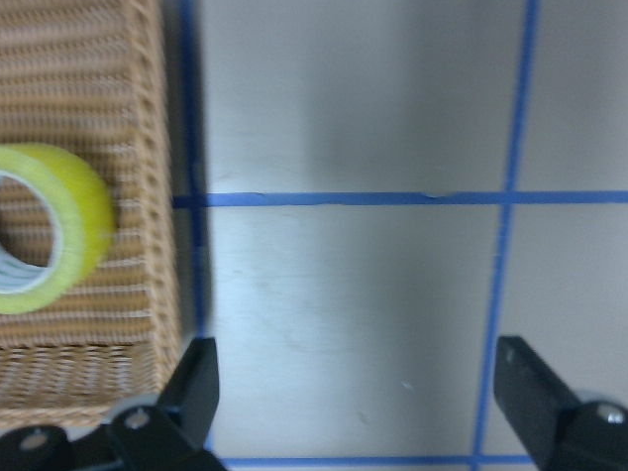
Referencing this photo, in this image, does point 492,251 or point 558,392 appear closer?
point 558,392

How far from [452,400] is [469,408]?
1.7cm

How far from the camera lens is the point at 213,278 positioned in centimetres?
36.5

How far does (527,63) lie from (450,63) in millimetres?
55

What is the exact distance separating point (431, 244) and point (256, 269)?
0.451ft

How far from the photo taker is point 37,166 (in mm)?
297

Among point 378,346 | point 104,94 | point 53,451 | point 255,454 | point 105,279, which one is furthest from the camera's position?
point 255,454

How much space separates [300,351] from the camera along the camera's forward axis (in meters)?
0.381

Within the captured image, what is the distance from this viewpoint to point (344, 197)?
348 millimetres

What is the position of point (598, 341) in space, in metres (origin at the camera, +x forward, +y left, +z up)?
(0.378, -0.235, -0.088)

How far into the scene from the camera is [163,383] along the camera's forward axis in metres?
0.319

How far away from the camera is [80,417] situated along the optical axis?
323 mm

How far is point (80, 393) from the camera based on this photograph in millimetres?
336

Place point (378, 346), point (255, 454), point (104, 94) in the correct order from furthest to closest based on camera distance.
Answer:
1. point (255, 454)
2. point (378, 346)
3. point (104, 94)

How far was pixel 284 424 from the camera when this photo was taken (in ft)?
1.309

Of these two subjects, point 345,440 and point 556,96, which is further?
point 345,440

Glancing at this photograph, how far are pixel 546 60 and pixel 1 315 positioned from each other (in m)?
0.444

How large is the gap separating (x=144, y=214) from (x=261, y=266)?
102 mm

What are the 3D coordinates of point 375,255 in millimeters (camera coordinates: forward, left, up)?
(359, -48, -15)

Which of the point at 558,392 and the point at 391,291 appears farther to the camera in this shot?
the point at 391,291

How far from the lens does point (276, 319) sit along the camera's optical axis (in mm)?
374

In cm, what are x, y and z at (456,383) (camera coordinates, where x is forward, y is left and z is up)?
(38.8, -12.0, -12.4)

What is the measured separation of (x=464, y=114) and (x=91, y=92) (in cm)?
25.9
